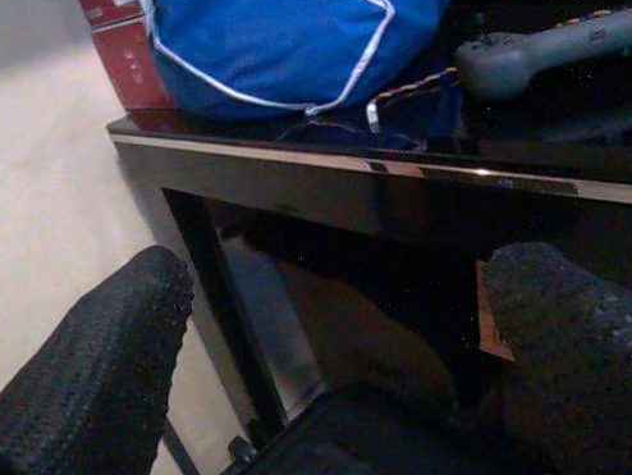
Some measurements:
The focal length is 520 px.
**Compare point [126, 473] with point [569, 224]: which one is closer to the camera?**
Point [126, 473] is closest.

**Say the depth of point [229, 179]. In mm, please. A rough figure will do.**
493 mm or so.

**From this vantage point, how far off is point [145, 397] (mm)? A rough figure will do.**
I'd estimate 78 mm.

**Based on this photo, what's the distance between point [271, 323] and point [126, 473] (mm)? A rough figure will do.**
About 855 mm.

